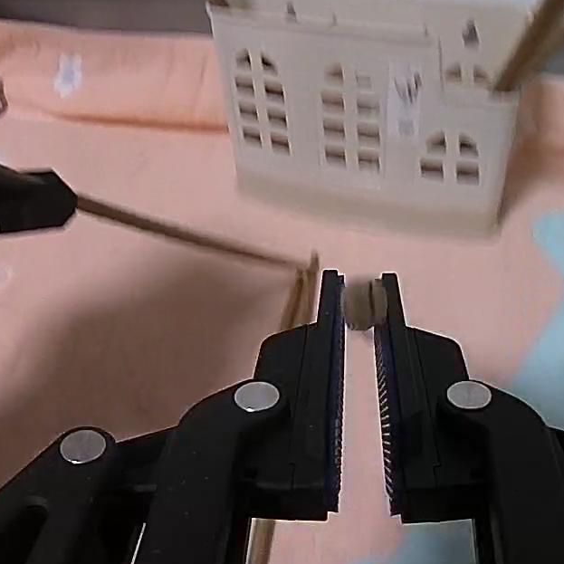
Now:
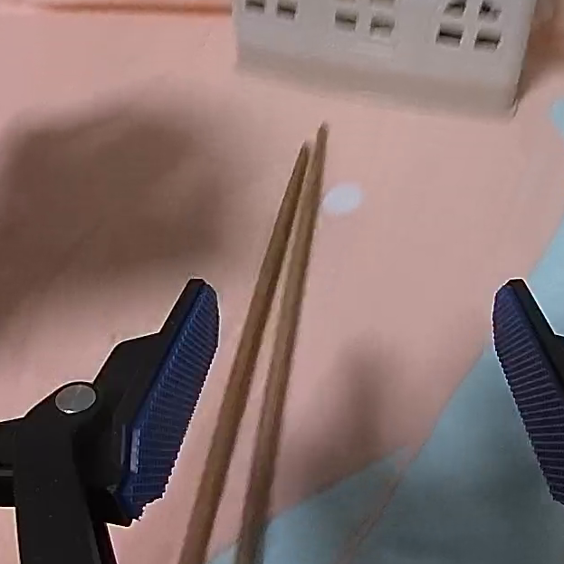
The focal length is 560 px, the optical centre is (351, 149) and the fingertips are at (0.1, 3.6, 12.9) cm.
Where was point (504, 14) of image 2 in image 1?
[482, 150]
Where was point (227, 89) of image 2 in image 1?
[229, 210]
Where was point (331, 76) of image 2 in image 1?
[324, 203]
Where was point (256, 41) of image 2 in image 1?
[254, 168]
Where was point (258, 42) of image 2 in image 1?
[255, 169]
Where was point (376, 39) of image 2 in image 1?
[363, 172]
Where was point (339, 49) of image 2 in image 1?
[331, 180]
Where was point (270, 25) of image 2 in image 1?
[265, 156]
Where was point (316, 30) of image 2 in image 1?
[308, 163]
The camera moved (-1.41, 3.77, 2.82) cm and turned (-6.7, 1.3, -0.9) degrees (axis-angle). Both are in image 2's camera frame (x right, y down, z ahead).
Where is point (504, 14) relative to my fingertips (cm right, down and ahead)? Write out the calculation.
Match in image 1: (482, 150)
Lens distortion: too large to triangulate
Depth: about 29.7 cm
Right of the camera: about 8.5 cm
Down from the camera: about -7.5 cm
Offset = (right, down, depth) - fingertips = (8.5, -7.5, 29.7) - (0.1, 3.6, 12.9) = (8.4, -11.1, 16.8) cm
Between the fingers? no
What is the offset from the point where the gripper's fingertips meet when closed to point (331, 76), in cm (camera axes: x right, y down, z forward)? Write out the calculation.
Match in image 1: (324, 203)
Lens distortion: small
Without the rotation = (324, 203) rotated by (6.7, -1.3, 0.9) degrees = (311, 137)
Disparity in y = 137 - 76 = 61 px
Pixels from centre = 137 - 149 = -12 px
Depth = (focal length * move down - pixels from centre * move ahead) / disparity = (560 * 3.77 - (-12) * 2.82) / 61 = (2111.2 - (-33.84)) / 61 = 2145.04 / 61 = 35.2 cm
Right of the camera = (x - centre x) * depth / focal length = (331 - 351) * 35.2 / 560 = -1.3 cm
Down from the camera = (y - centre y) * depth / focal length = (76 - 149) * 35.2 / 560 = -4.6 cm
Offset = (right, down, depth) - fingertips = (-1.3, -4.6, 35.2) - (0.1, 3.6, 12.9) = (-1.4, -8.2, 22.3) cm
Between the fingers? no
